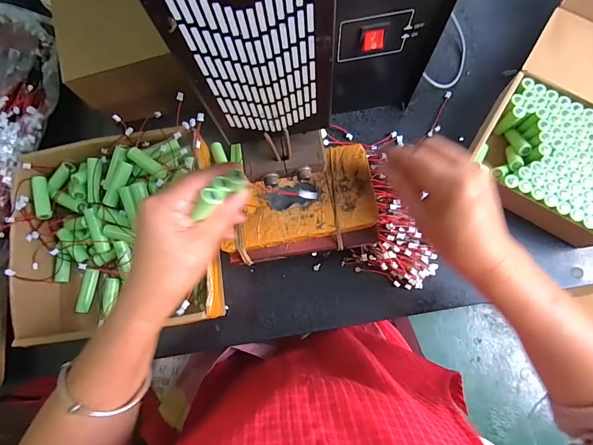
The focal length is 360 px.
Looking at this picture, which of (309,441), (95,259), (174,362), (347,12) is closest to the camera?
(309,441)

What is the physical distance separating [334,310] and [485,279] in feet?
0.58

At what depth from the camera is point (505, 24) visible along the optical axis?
0.49 meters

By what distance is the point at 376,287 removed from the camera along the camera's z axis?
40.8cm

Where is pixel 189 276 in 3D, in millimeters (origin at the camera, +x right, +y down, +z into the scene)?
(-79, 40, 268)

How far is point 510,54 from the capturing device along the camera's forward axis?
47.3 centimetres

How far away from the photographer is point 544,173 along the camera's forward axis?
1.230 ft

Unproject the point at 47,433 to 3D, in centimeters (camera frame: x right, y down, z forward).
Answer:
(-18.5, 15.7, 27.7)

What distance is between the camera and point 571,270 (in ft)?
1.31

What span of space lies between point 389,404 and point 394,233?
0.19 m

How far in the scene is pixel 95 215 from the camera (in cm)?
38.4

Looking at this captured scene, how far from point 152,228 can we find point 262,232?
0.339ft

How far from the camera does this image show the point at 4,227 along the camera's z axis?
1.298 ft

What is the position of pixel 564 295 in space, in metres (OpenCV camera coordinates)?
(0.206, 0.056, 0.273)

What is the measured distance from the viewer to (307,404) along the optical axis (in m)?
0.26

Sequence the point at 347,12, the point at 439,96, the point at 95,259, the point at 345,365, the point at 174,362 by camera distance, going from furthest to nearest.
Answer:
the point at 174,362 → the point at 439,96 → the point at 95,259 → the point at 345,365 → the point at 347,12

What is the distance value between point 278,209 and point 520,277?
204 millimetres

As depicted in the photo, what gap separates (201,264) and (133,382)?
0.11 metres

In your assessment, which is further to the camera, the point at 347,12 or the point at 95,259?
the point at 95,259

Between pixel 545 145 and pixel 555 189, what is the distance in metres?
0.05

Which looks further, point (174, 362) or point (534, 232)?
point (174, 362)

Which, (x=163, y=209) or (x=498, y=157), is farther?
(x=498, y=157)

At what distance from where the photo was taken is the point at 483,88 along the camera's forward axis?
17.81 inches
